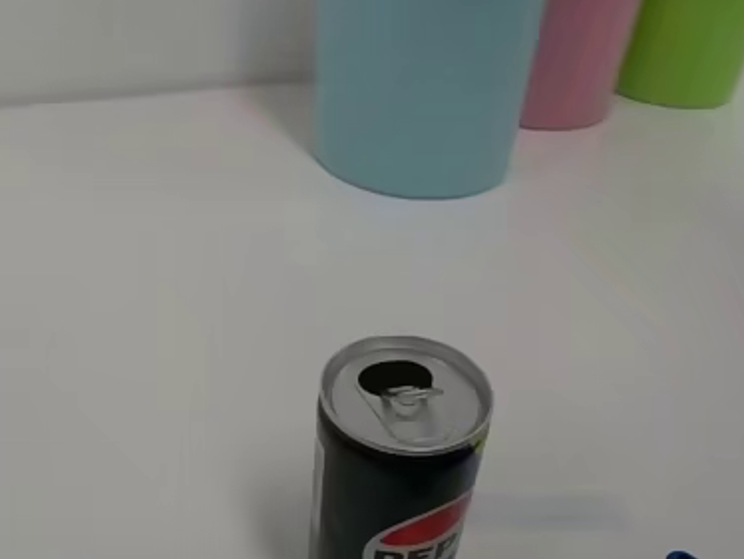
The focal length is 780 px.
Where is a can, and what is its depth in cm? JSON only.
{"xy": [400, 498], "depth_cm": 22.8}
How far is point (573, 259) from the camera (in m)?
0.505
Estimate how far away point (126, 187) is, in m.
0.532
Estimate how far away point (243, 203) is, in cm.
52.8
